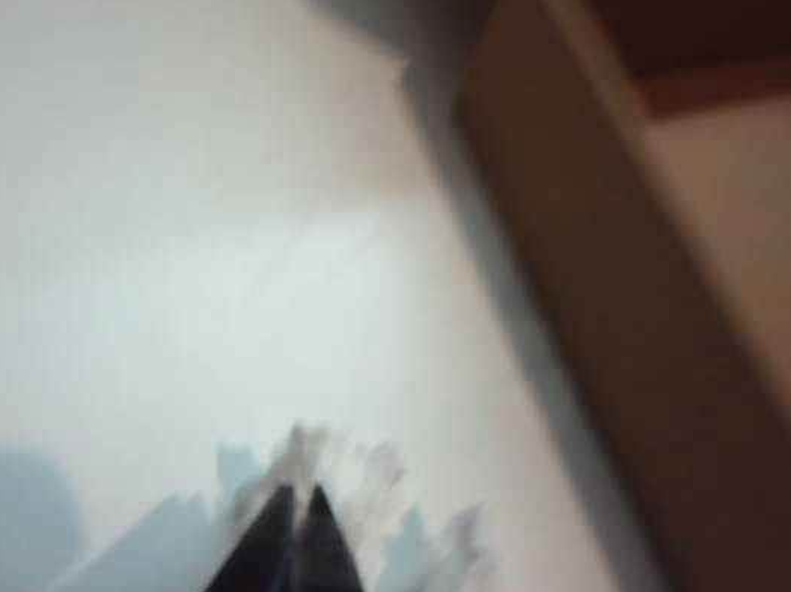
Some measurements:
how far forward must the claw go to be level with the box at (648, 100) The forward offset of the box at (648, 100) from the gripper's fingertips along the gripper's axis is 17 cm.
How far do I shift left or right to line up with the box at (648, 100)? To line the gripper up with the box at (648, 100), it needs to move 10 cm right.
